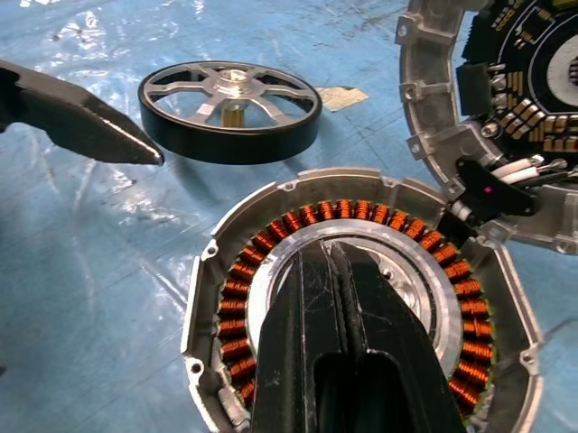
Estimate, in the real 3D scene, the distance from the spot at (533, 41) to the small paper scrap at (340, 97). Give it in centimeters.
approx 12.3 centimeters
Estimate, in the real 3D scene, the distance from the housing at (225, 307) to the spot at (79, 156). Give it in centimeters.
approx 13.2 centimeters
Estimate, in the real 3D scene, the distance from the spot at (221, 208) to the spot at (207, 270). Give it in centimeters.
approx 5.3 centimeters
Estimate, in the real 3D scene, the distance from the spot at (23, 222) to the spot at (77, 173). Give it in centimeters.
approx 3.3 centimeters
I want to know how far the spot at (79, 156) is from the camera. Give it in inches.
It's 7.3 inches away.
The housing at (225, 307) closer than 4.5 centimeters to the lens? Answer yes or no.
No.
